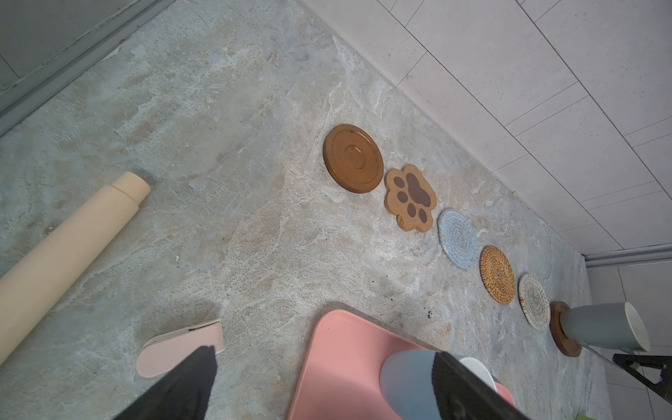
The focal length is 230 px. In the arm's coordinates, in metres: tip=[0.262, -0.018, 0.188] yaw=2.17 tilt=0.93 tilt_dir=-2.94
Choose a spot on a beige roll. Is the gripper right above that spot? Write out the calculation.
Beige roll: at (69, 255)
Going straight down, the gripper lands at: (247, 329)
Gap right in the picture ≈ -0.145 m
Gap up in the picture ≈ 0.054 m
Picture right, in the arm's axes = (cos(yaw), sin(yaw)) = (cos(2.17), sin(2.17)) = (-0.564, 0.826)
Picture up, in the arm's axes = (-sin(yaw), cos(yaw)) = (-0.826, -0.564)
Move = gap right × picture right + gap up × picture up = -0.145 × (-0.564, 0.826) + 0.054 × (-0.826, -0.564) = (0.037, -0.150) m
Goal = tip + move = (0.262, -0.018) + (0.037, -0.150) = (0.299, -0.168) m
Length of the move = √(0.037² + (-0.150)²) = 0.154 m
Lined up (within 0.02 m)? 0.154 ≥ 0.02, so no
